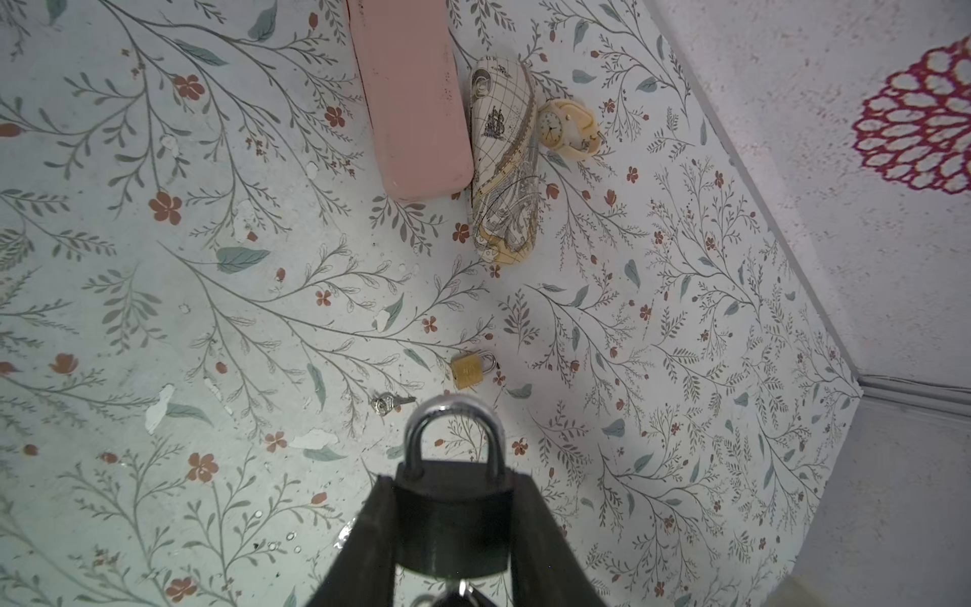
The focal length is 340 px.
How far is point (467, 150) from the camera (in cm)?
26.2
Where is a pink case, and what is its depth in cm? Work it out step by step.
Location: (399, 30)
Edges: (367, 103), (459, 86)
Apparent size = sqrt((459 - 367)^2 + (103 - 86)^2) = 94 px
Real size: about 7.0 cm
Distance from the camera = focal length * real size / apparent size = 340 * 7.0 / 94 = 25.3 cm
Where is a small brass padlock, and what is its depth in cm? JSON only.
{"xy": [467, 365], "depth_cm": 29.3}
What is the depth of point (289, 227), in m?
0.248
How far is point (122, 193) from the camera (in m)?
0.212
